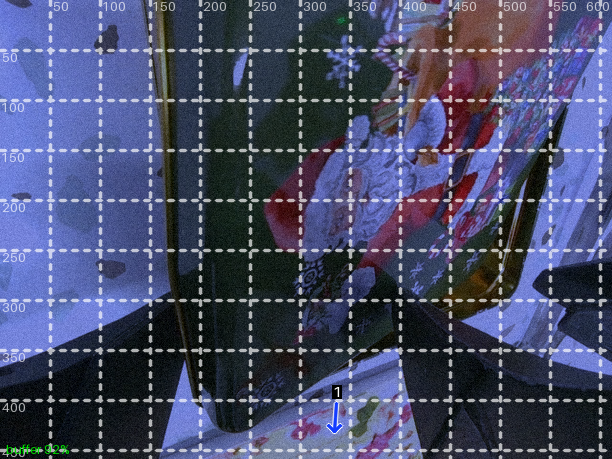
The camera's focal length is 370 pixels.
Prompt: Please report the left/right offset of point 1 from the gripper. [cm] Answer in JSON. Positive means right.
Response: {"right_cm": 2.4}

